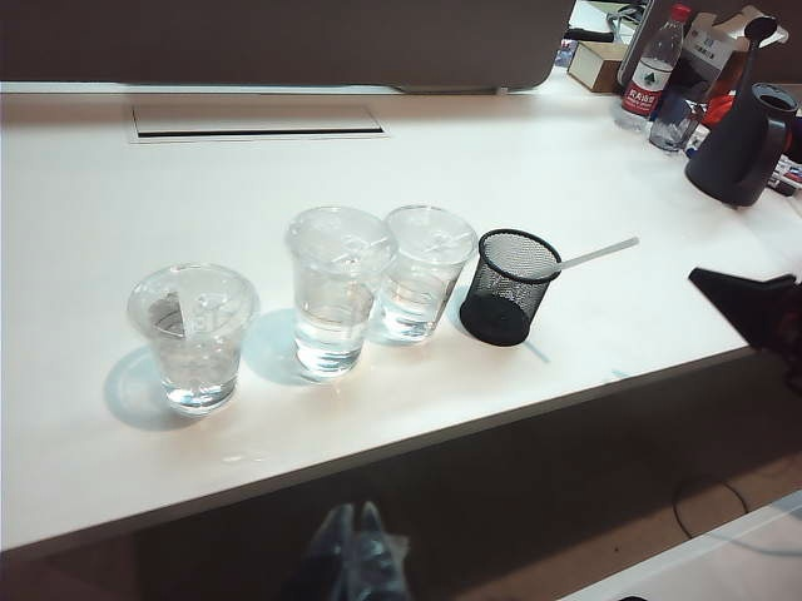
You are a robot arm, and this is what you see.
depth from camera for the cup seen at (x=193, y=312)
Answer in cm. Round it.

46 centimetres

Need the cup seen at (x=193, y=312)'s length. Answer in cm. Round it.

12 centimetres

